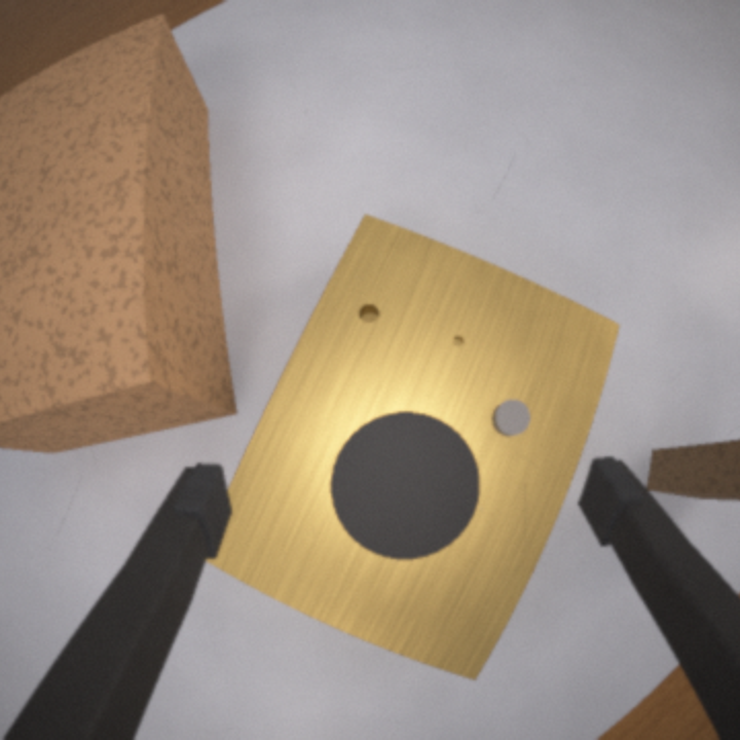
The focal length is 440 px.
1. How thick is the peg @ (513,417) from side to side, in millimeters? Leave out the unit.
12
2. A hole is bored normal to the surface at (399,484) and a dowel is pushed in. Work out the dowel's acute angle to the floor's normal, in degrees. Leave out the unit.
0
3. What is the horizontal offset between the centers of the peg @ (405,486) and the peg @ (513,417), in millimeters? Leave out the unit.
43
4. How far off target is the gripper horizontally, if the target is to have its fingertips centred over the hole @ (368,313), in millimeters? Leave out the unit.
61
